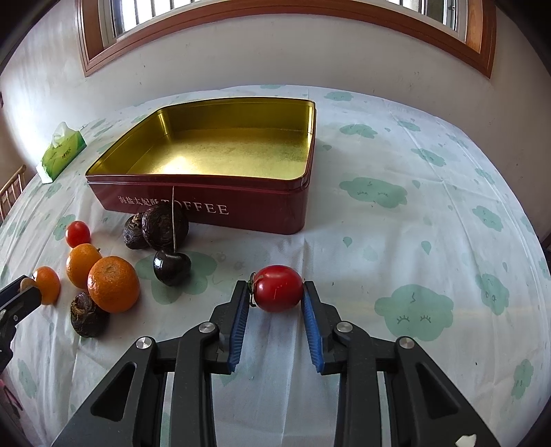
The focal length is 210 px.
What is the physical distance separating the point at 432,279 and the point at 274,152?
209 mm

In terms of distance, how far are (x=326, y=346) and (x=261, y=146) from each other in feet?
0.762

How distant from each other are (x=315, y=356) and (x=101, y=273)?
138mm

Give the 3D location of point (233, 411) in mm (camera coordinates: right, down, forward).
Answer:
(-24, 102, 87)

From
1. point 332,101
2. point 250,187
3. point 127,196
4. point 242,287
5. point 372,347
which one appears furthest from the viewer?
point 332,101

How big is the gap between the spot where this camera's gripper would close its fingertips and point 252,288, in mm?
20

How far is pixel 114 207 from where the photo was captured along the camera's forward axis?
18.0 cm

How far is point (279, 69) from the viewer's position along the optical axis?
47.7 cm

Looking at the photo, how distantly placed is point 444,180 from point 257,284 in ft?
0.910

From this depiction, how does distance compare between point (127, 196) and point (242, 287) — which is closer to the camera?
point (242, 287)

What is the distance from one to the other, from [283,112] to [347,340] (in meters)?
0.265

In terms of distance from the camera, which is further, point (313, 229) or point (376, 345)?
point (313, 229)

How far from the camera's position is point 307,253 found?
15.1 centimetres

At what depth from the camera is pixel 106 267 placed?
0.110 meters

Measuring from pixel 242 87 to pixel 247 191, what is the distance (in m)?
0.436

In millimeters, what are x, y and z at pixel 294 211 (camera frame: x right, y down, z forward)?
(13, -15, 145)

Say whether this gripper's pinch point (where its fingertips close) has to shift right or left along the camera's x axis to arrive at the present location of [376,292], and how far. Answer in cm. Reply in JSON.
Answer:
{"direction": "right", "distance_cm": 6.9}

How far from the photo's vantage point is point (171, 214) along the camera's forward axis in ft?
0.475

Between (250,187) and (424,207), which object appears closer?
(250,187)

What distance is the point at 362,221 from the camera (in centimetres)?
16.8

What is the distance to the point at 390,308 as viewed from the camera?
12.3cm

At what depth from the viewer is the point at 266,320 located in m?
0.123

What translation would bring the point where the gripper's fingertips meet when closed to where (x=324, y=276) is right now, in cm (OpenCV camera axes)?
(3.3, -0.7, 1.0)

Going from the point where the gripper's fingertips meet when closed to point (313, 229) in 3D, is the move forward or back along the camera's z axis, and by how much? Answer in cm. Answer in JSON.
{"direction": "forward", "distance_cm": 3.5}

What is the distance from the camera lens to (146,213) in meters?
0.137

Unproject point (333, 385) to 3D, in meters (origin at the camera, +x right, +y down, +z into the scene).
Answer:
(0.034, 0.088, 0.096)

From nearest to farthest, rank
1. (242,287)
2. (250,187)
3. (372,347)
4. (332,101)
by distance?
(372,347), (242,287), (250,187), (332,101)
